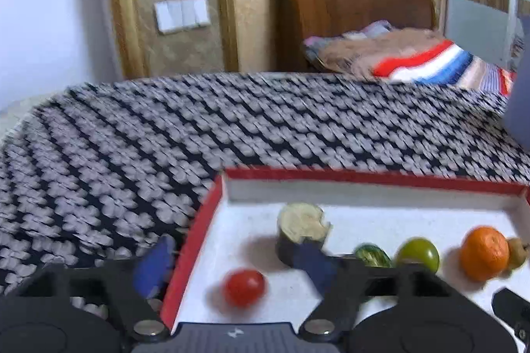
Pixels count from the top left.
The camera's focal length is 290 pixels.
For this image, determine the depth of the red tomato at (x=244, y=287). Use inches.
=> The distance between the lens and the red tomato at (x=244, y=287) is 6.4 in.
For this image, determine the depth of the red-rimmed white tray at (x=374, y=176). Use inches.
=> The distance between the lens and the red-rimmed white tray at (x=374, y=176) is 8.4 in.
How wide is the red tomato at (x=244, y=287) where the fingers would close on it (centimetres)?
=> The real width of the red tomato at (x=244, y=287) is roughly 2.7 cm.
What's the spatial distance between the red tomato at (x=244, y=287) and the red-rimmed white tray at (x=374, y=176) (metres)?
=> The actual distance between the red tomato at (x=244, y=287) and the red-rimmed white tray at (x=374, y=176) is close to 0.133 m.
